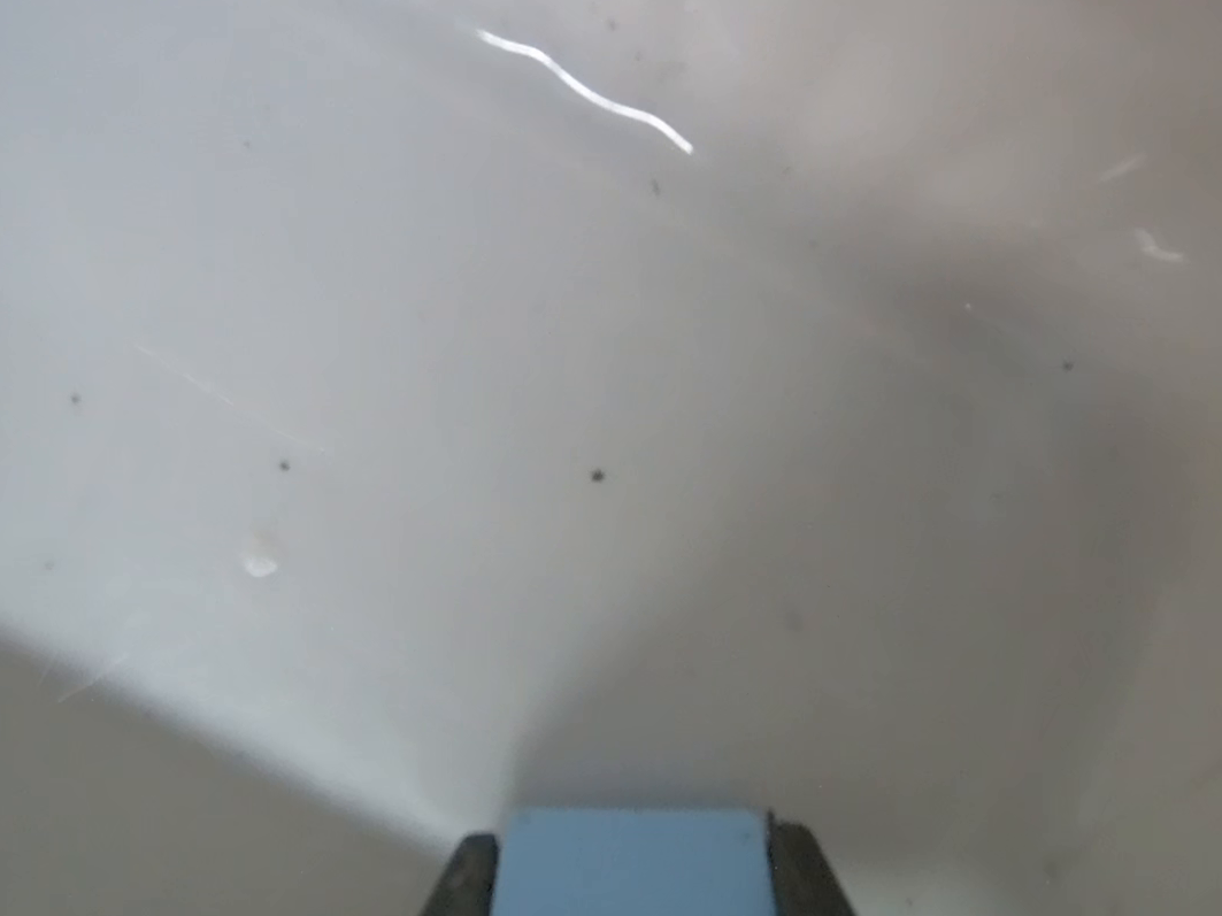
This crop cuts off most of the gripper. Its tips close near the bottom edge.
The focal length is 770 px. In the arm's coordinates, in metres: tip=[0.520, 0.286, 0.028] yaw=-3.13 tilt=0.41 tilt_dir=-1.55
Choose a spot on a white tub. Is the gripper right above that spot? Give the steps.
White tub: at (404, 291)
Going straight down, the gripper lands at: (637, 873)
Gap right in the picture ~ -0.028 m
Gap up in the picture ~ 0.066 m
Picture right, in the arm's axes = (cos(yaw), sin(yaw)) = (cos(-3.13), sin(-3.13)) = (-1.000, -0.012)
Picture up, in the arm's axes = (-sin(yaw), cos(yaw)) = (0.012, -1.000)
Move = gap right * picture right + gap up * picture up = -0.028 * (-1.000, -0.012) + 0.066 * (0.012, -1.000) = (0.029, -0.066) m
New position = tip + move = (0.520, 0.286) + (0.029, -0.066) = (0.549, 0.220) m
Length of the move = sqrt(0.029**2 + (-0.066)**2) = 0.072 m
Lined up (within 0.02 m)? 0.072 >= 0.02, so no
